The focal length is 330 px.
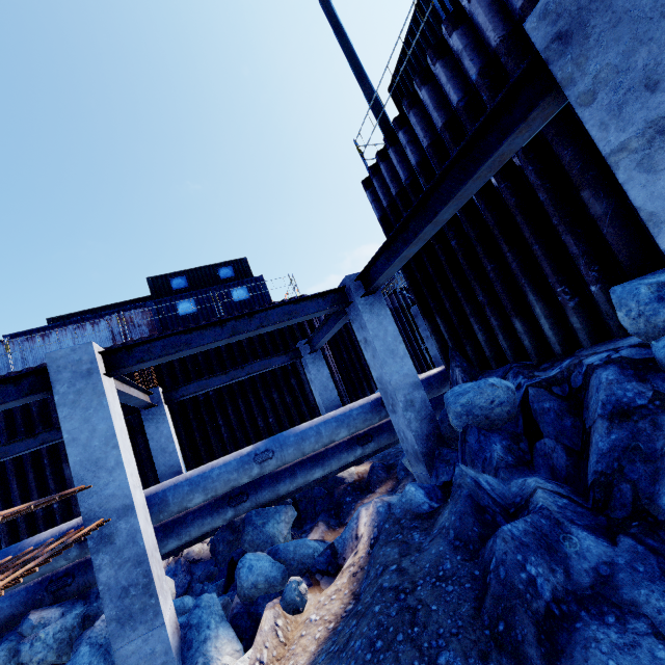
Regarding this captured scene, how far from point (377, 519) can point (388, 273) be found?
393cm

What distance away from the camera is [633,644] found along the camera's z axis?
1.96 meters

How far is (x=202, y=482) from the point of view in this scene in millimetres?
6633

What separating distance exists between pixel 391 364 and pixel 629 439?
12.0 ft

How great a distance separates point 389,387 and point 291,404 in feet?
31.4

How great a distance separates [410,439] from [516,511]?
9.00 ft

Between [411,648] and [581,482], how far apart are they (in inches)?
98.3

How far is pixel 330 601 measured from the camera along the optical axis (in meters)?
4.45

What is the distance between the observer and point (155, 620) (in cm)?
432

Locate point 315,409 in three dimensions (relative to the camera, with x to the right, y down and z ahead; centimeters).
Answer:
(-79, 358, 1537)

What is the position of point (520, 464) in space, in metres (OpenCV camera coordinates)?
(2.41, 1.71, 4.28)

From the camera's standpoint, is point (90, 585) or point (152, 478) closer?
point (90, 585)

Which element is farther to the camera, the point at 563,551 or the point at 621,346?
the point at 621,346

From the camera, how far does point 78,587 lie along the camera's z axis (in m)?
6.14

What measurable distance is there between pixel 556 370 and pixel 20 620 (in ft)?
32.5

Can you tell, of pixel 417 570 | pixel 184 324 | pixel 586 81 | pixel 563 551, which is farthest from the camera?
pixel 184 324

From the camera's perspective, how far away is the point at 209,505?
7.11 metres

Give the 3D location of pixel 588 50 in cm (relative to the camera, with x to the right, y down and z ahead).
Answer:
(176, -194, 228)

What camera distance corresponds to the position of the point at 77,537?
12.5ft

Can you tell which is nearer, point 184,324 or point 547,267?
point 547,267

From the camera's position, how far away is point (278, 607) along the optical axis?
4.67 m

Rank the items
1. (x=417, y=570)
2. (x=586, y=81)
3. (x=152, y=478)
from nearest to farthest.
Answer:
(x=586, y=81) < (x=417, y=570) < (x=152, y=478)

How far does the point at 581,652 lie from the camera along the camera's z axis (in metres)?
2.05
